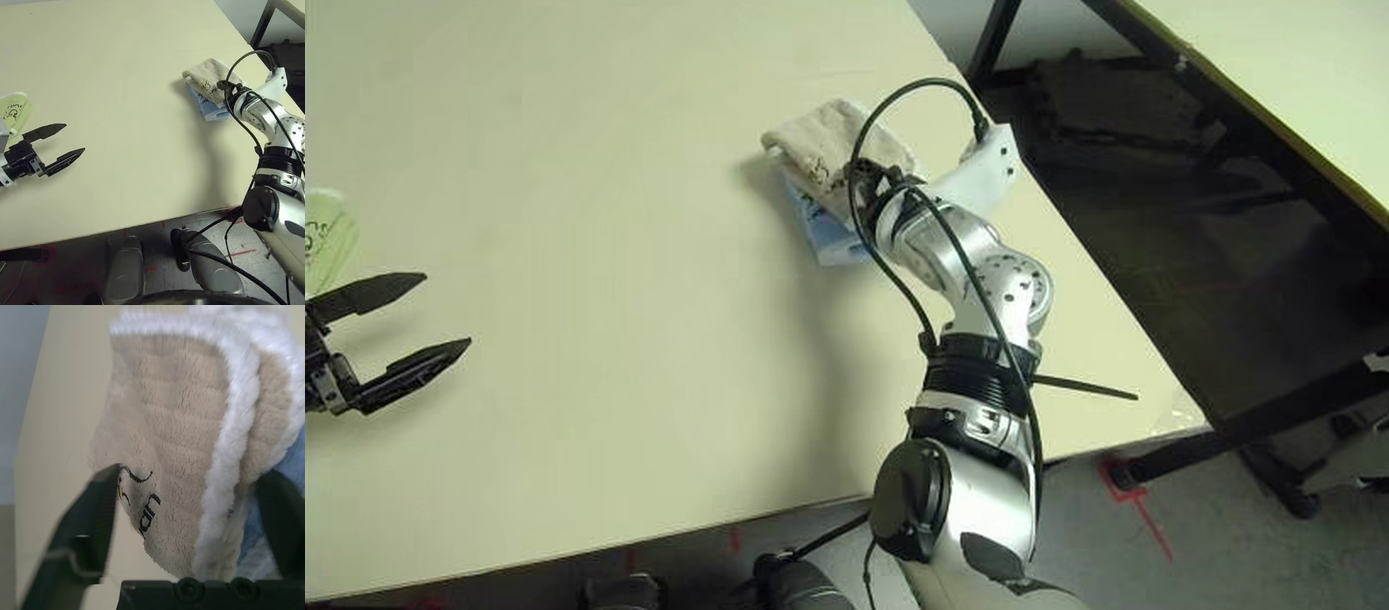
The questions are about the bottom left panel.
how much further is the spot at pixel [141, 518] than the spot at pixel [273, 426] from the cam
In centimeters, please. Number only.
3.7
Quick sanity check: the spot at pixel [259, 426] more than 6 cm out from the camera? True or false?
true
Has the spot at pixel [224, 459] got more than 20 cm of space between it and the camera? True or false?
false
